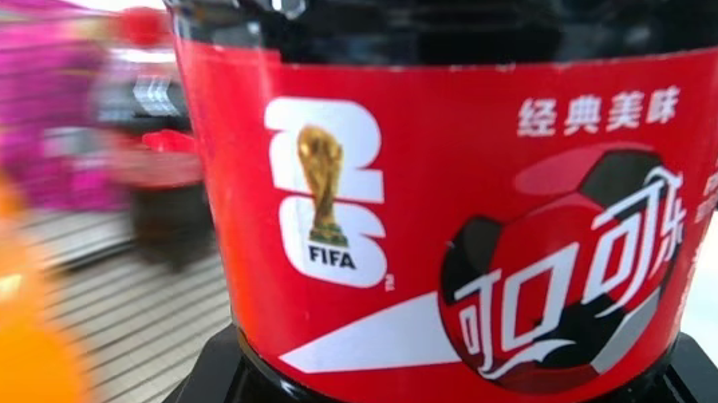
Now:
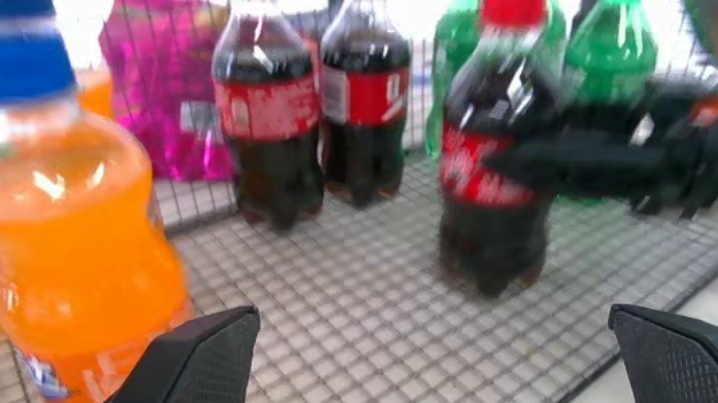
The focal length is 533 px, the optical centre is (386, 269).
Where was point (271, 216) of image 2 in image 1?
[167, 257]
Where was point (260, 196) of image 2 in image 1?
[155, 241]
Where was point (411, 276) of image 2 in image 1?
hidden
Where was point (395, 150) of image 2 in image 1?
hidden
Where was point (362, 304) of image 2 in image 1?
hidden
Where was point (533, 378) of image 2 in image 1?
out of view
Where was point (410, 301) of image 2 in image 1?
hidden
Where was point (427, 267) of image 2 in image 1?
hidden
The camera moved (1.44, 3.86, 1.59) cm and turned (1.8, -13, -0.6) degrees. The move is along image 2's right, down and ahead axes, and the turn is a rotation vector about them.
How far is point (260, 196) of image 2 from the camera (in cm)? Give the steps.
In image 1: (155, 241)
Lens distortion: small
Without the rotation = (155, 241) rotated by (-1.8, 13, 0.6) degrees = (288, 258)
Shift in y = 258 - 196 = 62 px
Pixels from centre = 258 - 269 = -11 px
Depth = (focal length * move down - pixels from centre * move ahead) / shift = (533 * 3.86 - (-11) * 1.59) / 62 = (2057.38 - (-17.49)) / 62 = 2074.87 / 62 = 33.5 cm
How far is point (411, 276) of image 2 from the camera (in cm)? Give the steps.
In image 1: hidden, so can't triangulate
Depth by eye ~ 32.9 cm
